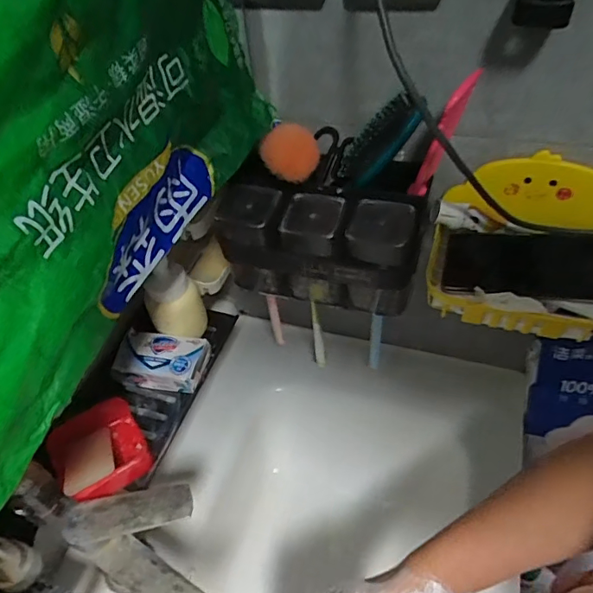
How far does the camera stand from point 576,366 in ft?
1.95

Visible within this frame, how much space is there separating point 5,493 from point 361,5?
45.3 cm

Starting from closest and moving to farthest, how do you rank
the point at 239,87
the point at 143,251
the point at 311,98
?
the point at 143,251, the point at 239,87, the point at 311,98

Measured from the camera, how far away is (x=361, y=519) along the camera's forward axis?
714 mm

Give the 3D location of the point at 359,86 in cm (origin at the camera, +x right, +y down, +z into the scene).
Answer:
(6.7, -22.5, 51.9)

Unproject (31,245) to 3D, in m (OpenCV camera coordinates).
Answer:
(-0.141, -0.027, 0.257)

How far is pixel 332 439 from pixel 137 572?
0.36 metres

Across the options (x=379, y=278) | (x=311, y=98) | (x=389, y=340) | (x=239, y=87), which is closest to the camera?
(x=239, y=87)

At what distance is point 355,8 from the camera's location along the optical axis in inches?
17.11

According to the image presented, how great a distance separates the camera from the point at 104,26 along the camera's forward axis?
28.4 cm

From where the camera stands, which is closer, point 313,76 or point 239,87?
point 239,87

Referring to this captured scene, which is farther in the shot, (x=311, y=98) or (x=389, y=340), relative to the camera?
(x=389, y=340)

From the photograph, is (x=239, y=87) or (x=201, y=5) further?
(x=239, y=87)

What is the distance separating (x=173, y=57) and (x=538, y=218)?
409 millimetres

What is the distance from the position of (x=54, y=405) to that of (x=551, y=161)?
49.5 centimetres

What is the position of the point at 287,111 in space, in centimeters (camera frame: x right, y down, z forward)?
(-1.1, -21.6, 56.6)

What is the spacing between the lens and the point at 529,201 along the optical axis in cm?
52.2

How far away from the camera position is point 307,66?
1.677 feet

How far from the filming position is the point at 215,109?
428 millimetres

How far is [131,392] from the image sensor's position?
0.57 m

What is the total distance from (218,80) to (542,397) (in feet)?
1.76

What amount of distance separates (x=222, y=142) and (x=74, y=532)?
14.87 inches

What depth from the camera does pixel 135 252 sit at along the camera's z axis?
35.5 cm
